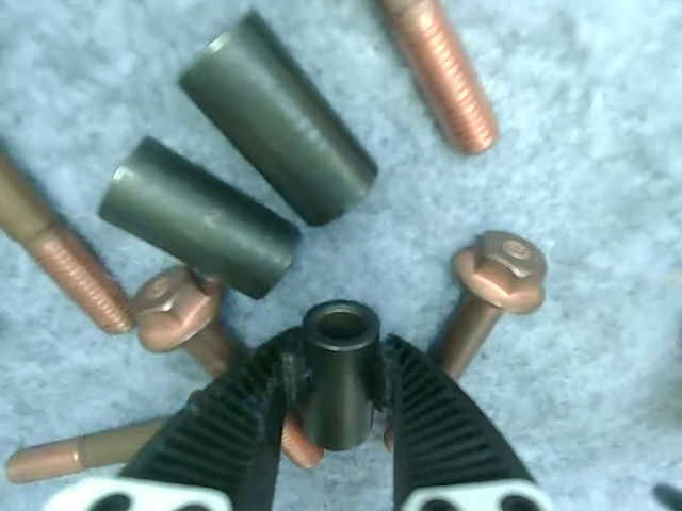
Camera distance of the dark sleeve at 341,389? 10.8 cm
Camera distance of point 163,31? 8.1 cm
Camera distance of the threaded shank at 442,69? 8.0 cm
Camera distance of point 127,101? 8.8 cm
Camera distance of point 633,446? 15.1 cm
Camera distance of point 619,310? 12.0 cm
